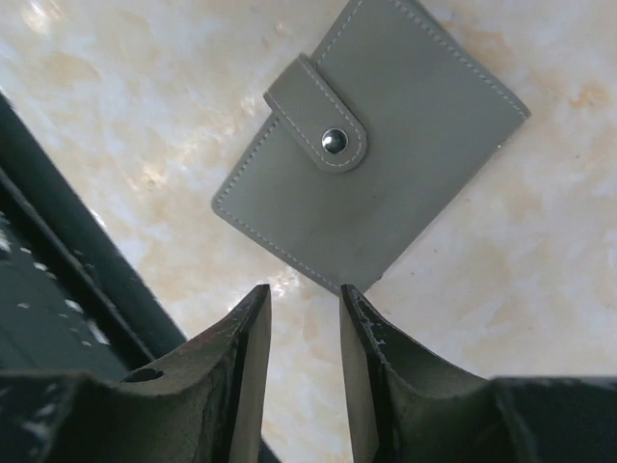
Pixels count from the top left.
the card holder located at [370, 183] L/R: right
